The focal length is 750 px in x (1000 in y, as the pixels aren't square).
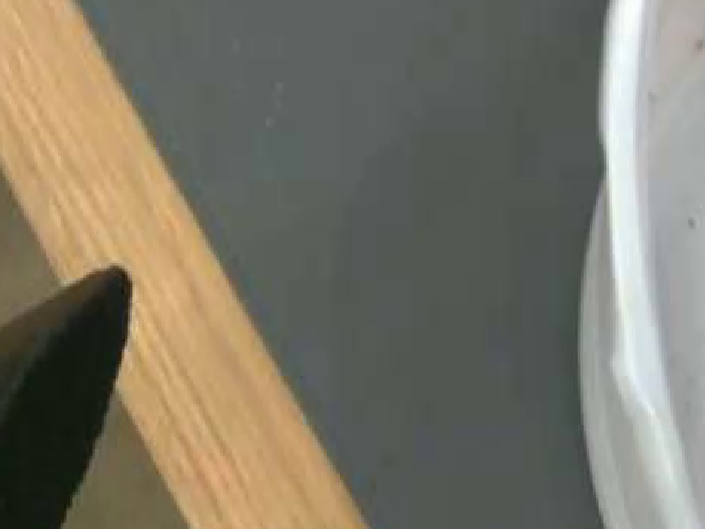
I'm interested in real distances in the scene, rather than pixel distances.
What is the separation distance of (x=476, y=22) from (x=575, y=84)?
0.110 ft

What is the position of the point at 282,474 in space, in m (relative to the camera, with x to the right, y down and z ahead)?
(-0.019, 0.042, 0.199)

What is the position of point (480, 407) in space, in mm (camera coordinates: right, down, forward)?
(35, 29, 203)

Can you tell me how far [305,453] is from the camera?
200 mm

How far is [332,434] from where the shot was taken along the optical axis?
0.658ft

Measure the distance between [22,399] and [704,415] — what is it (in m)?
0.177

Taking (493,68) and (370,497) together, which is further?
(493,68)

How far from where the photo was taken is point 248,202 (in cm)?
21.4

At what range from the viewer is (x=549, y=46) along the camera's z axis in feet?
0.747

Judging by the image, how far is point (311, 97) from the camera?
222mm

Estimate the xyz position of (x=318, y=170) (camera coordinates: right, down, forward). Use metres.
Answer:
(-0.010, -0.021, 0.217)

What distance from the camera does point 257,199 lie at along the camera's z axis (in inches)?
8.45

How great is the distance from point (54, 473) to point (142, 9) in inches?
6.11

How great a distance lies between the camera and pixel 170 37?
0.740 feet

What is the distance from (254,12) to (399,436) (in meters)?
0.105

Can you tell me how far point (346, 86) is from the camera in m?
0.223

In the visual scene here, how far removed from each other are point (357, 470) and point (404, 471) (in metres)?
0.013

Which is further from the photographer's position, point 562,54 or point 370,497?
point 562,54

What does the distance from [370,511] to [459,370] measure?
3.8cm

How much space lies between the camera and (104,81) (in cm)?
22.2
